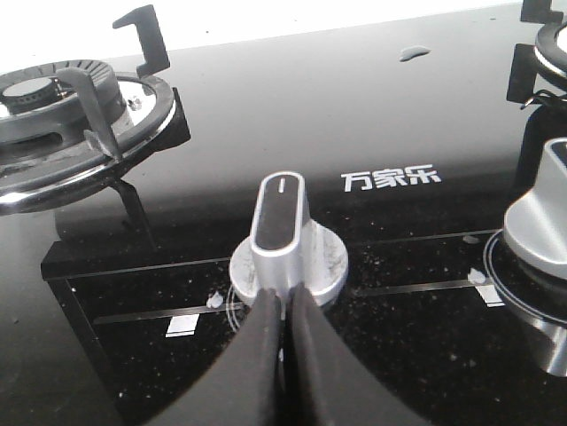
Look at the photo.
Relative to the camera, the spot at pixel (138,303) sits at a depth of 180mm.
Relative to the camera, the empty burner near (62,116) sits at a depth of 283mm.
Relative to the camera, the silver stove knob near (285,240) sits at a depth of 112mm.
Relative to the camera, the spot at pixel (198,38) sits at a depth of 546mm.
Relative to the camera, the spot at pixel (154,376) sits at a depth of 151mm.
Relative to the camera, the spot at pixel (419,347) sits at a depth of 145mm.
